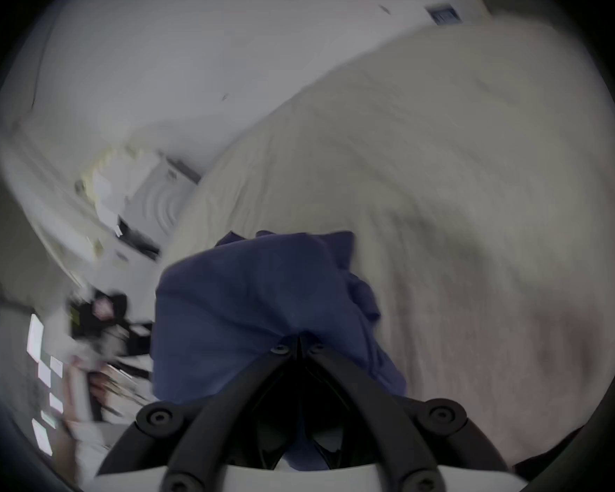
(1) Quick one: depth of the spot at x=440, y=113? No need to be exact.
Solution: 133 mm or so.
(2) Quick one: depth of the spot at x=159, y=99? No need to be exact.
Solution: 799 mm or so.
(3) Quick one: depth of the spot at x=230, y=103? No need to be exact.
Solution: 909 mm or so.
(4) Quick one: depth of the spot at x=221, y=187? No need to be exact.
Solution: 407 mm or so.
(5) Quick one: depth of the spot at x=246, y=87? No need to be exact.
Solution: 832 mm or so.
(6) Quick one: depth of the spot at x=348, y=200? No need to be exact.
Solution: 151 mm or so.
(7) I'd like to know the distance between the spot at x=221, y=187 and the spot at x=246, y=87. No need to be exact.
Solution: It's about 865 mm.
